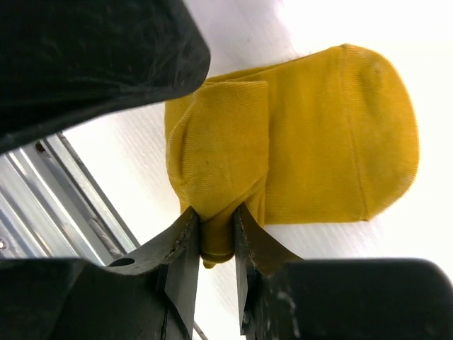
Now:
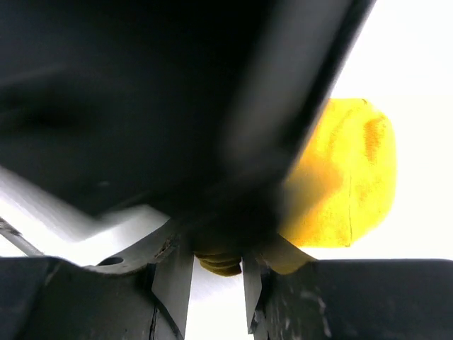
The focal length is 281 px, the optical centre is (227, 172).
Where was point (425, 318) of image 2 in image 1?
on the gripper
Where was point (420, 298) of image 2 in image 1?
on the gripper
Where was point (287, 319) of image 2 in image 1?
on the gripper
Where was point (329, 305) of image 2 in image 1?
on the gripper
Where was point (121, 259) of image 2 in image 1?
on the gripper
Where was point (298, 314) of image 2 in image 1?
on the gripper
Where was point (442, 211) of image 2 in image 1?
out of view
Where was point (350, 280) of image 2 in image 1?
on the gripper
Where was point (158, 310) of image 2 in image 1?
on the gripper
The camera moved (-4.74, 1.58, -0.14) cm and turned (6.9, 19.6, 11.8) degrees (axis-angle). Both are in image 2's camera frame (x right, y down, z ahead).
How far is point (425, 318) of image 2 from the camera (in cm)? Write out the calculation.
In image 1: it moves with the camera, so can't triangulate
Estimated depth ≈ 3.0 cm
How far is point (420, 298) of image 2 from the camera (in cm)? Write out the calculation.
In image 1: it moves with the camera, so can't triangulate
Estimated depth ≈ 3.1 cm
